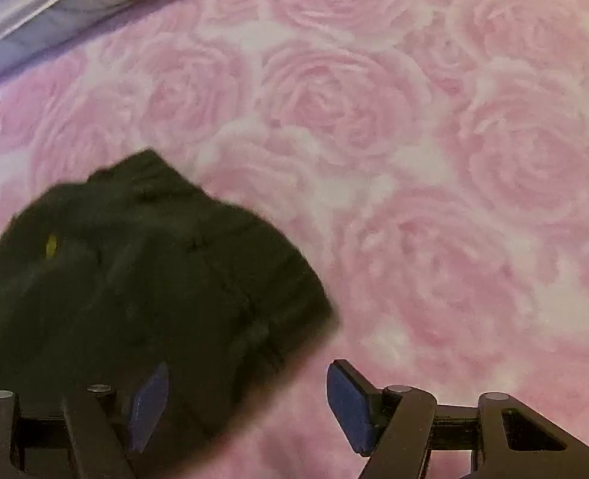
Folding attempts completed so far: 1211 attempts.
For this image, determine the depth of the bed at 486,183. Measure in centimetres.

28.0

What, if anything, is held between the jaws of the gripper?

The gripper is not holding anything between its jaws.

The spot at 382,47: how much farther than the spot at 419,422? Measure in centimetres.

25.8

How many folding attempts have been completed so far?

1211 attempts

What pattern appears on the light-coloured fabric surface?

A pink rose pattern

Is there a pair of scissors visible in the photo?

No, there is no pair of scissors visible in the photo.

